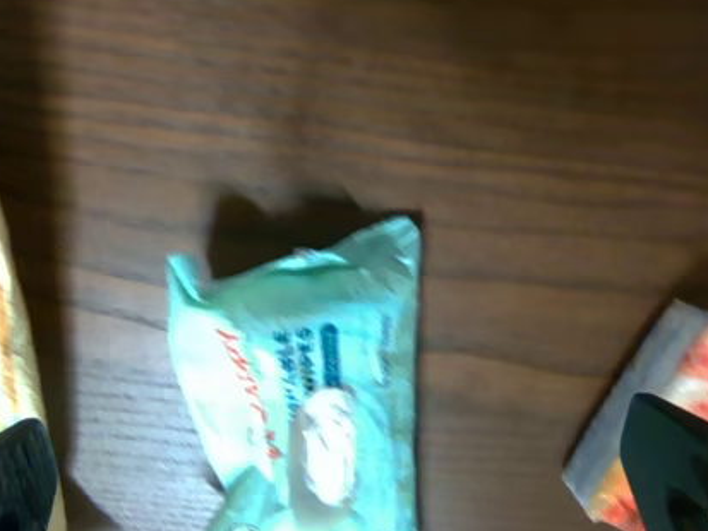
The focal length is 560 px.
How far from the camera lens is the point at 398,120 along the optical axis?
0.563ft

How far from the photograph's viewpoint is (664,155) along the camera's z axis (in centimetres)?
17.7

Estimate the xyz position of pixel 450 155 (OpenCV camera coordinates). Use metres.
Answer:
(0.030, -0.035, 0.174)

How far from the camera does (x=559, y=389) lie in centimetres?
19.4

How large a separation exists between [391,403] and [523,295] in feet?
0.190

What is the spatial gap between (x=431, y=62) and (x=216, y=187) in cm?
7.6

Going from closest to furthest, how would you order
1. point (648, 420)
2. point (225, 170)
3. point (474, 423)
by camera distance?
point (648, 420)
point (225, 170)
point (474, 423)

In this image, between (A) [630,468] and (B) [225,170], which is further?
(B) [225,170]

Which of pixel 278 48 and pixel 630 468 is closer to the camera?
pixel 630 468

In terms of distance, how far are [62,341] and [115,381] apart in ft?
0.073

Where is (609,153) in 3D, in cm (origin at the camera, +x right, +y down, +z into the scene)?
(7.9, -3.5, 17.6)

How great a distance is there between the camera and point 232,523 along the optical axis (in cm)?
16.2

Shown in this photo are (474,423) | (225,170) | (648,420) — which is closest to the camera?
(648,420)

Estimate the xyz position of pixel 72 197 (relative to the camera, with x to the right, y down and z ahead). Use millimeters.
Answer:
(-90, -22, 173)

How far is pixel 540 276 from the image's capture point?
0.605 feet

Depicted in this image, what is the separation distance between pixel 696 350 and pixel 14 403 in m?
0.202

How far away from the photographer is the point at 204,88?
0.548ft

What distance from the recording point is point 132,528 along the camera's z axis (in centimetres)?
20.2

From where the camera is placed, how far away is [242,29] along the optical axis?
0.537 feet

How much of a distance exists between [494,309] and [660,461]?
10.0 cm

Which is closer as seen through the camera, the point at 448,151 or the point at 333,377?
the point at 333,377

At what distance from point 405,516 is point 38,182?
0.517ft

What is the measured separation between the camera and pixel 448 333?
0.188 meters
